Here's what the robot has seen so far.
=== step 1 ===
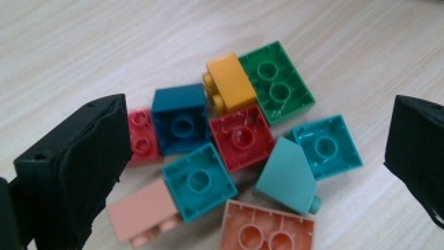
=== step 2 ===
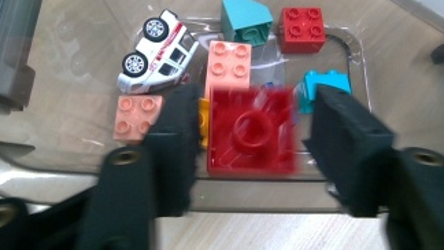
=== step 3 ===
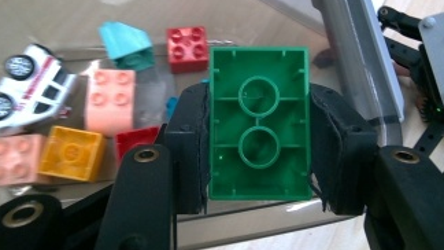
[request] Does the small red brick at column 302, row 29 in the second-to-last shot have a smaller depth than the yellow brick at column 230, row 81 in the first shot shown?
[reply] no
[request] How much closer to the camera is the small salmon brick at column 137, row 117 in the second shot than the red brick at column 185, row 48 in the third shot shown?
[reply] 3.4 centimetres
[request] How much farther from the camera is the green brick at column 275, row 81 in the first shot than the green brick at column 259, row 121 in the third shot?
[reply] 9.2 centimetres
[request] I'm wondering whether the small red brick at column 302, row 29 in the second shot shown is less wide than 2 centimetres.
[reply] no
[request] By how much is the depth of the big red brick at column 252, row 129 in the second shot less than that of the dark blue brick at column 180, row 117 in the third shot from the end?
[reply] 7.8 centimetres
